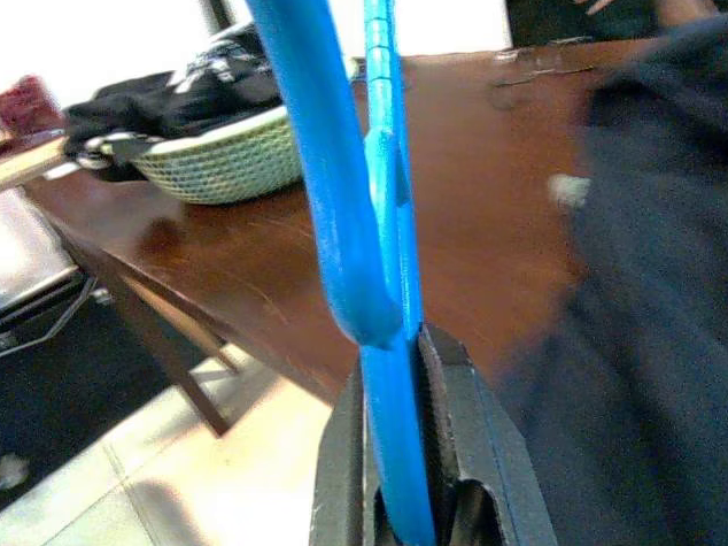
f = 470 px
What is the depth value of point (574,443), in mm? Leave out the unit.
179
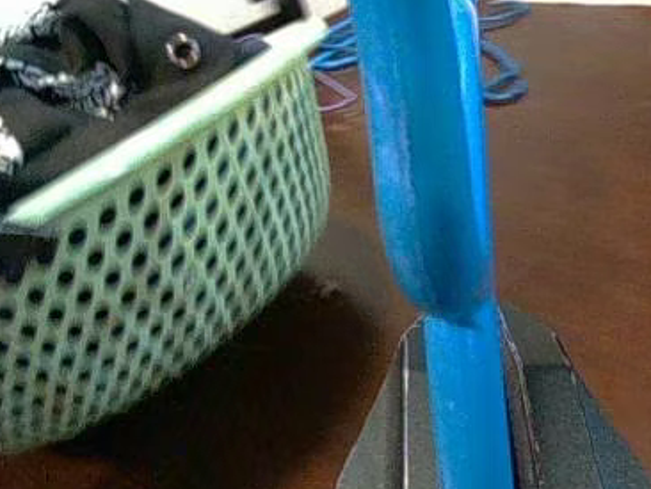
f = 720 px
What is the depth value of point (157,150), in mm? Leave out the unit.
235
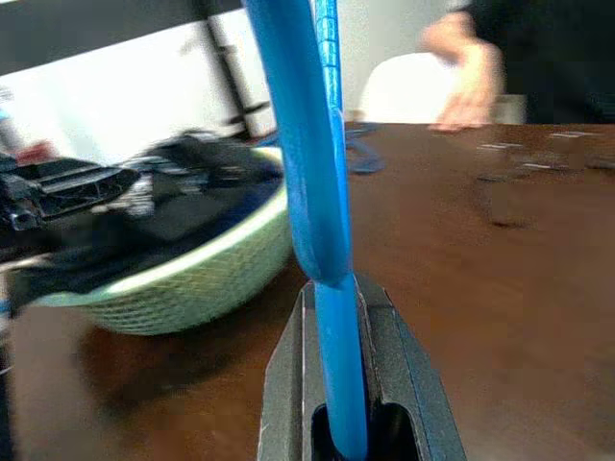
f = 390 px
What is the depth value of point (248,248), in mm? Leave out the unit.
298
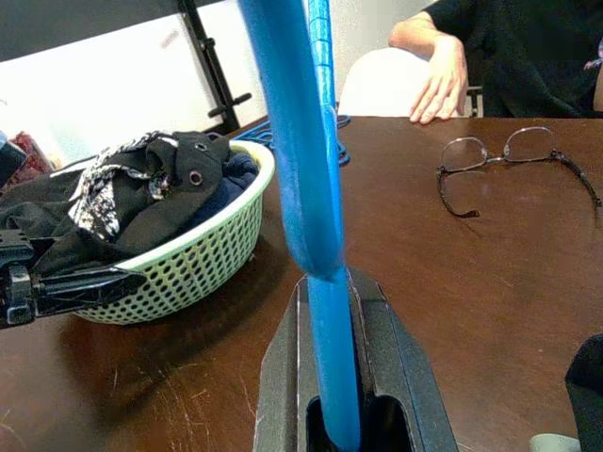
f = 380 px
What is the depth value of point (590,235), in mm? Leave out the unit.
274
